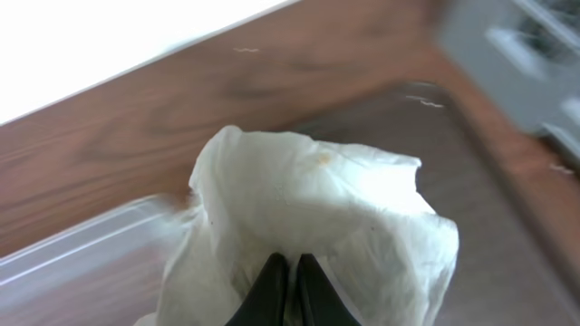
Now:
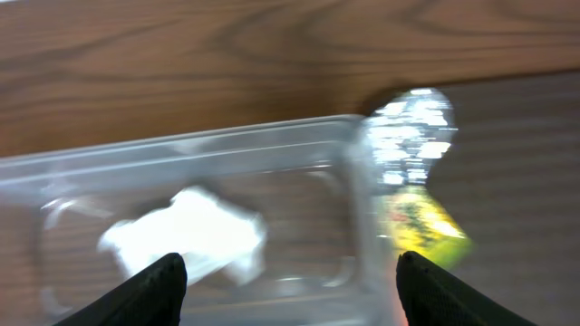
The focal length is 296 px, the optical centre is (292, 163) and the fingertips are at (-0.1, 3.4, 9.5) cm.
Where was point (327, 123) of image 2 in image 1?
[132, 208]
